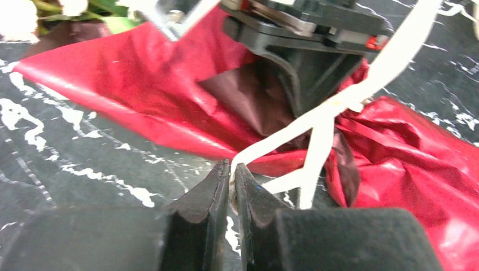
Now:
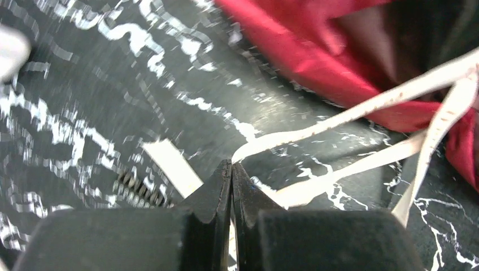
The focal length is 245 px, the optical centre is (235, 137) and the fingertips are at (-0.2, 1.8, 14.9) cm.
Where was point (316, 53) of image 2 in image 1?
[172, 125]
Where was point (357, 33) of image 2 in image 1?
[221, 95]
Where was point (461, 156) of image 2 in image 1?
[335, 190]
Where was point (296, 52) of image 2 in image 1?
[152, 128]
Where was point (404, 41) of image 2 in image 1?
[268, 95]
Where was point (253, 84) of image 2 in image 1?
[142, 146]
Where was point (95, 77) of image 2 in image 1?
out of view
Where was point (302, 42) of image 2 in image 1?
[155, 118]
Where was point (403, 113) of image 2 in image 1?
[266, 164]
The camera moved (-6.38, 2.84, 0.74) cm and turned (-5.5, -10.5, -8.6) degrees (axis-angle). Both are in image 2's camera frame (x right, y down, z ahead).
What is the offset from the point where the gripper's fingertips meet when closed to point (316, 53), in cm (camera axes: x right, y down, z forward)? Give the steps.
Match in image 1: (172, 125)
Lens distortion: small
With the camera's turn undone = (172, 125) rotated by (5.5, 10.5, 8.6) degrees = (222, 96)
Disparity in x = 222 − 316 = -94 px
Pixels from centre = 222 − 235 = -13 px
Depth = (focal length × move right − pixels from centre × move ahead) / disparity = (245 × (-6.38) − (-13) × 0.74) / (-94) = (-1563.1 − (-9.62)) / (-94) = -1553.48 / (-94) = 16.5 cm
Right of the camera = (x − centre x) × depth / focal length = (316 − 235) × 16.5 / 245 = 5.5 cm
Down from the camera = (y − centre y) × depth / focal length = (53 − 137) × 16.5 / 245 = -5.7 cm
From the fingertips = (right, down, depth) − fingertips = (5.5, -5.7, 16.5) − (-0.2, 1.8, 14.9) = (5.7, -7.5, 1.6) cm
Between the fingers? no
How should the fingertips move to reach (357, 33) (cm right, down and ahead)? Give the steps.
Match in image 1: (221, 95)
Lens distortion: small
With the camera's turn undone = (221, 95) rotated by (5.5, 10.5, 8.6) degrees = (275, 72)
Disparity in x = 275 − 357 = -82 px
Pixels from centre = 275 − 235 = 40 px
Depth = (focal length × move right − pixels from centre × move ahead) / disparity = (245 × (-6.38) − 40 × 0.74) / (-82) = (-1563.1 − 29.6) / (-82) = -1592.7 / (-82) = 19.4 cm
Right of the camera ≈ 9.8 cm
Down from the camera ≈ -8.4 cm
From the fingertips = (right, down, depth) − fingertips = (9.8, -8.4, 19.4) − (-0.2, 1.8, 14.9) = (10.0, -10.2, 4.5) cm
Between the fingers? no
